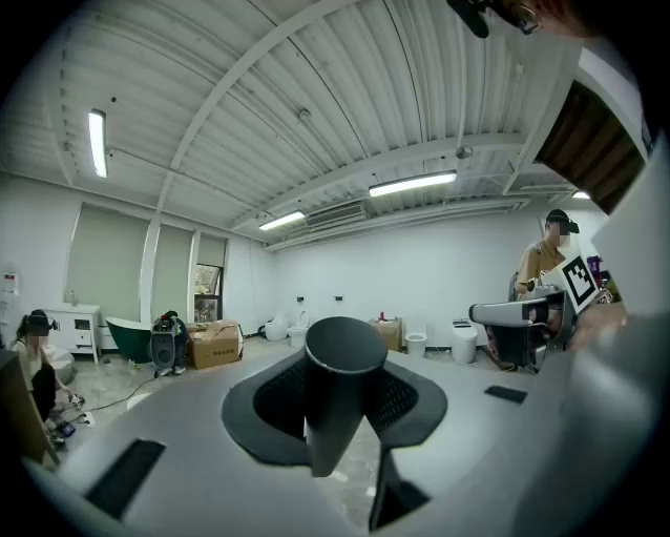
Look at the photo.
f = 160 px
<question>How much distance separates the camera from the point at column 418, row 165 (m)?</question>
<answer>1.84 m</answer>
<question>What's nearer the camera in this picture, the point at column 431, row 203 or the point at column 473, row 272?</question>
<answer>the point at column 473, row 272</answer>
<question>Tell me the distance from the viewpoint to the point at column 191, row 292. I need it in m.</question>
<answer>2.53 m</answer>
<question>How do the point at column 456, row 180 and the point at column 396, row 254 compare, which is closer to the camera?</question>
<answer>the point at column 456, row 180</answer>
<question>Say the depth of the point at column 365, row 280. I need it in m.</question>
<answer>3.27 m</answer>
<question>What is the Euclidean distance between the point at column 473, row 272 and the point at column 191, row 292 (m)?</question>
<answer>5.42 m</answer>
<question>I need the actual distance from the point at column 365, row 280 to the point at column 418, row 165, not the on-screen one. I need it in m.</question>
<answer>2.26 m</answer>
